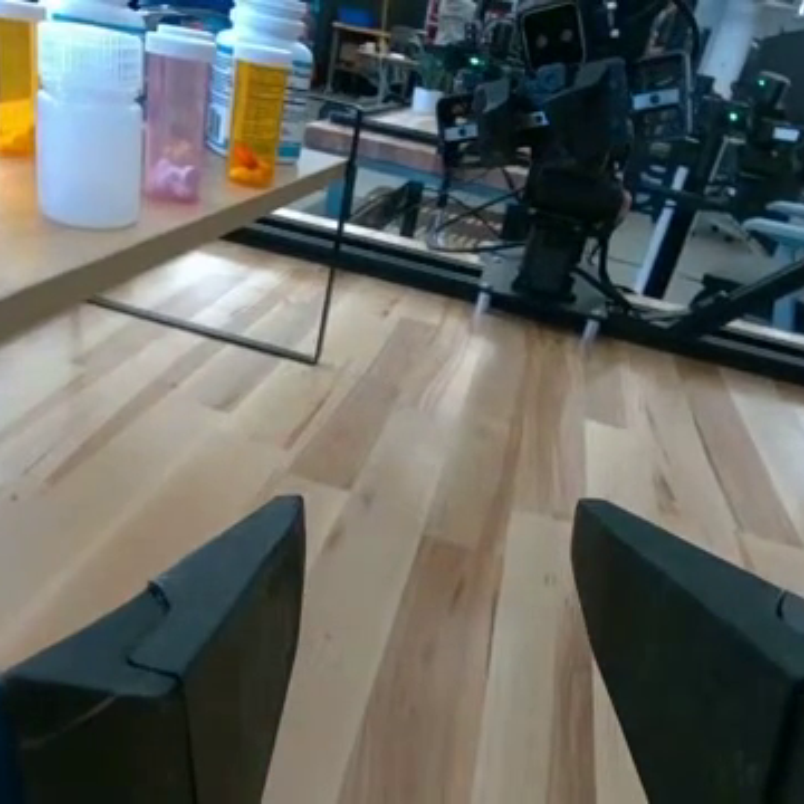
The remaining forward travel before the fingers are even with the white bottle at pixel [92, 56] is 15.1 cm.
The end effector points straight at the white bottle at pixel [92, 56] after shifting 10.3 cm left and 8.2 cm up.
For the fingers to line up with the pink bottle at pixel [175, 52], the hand should shift 9.1 cm left.
To point straight at the pink bottle at pixel [175, 52], the robot's hand shifts in its camera picture up.
Projected onto the approach axis, the distance from the fingertips to the pink bottle at pixel [175, 52] comes to 20.6 cm.
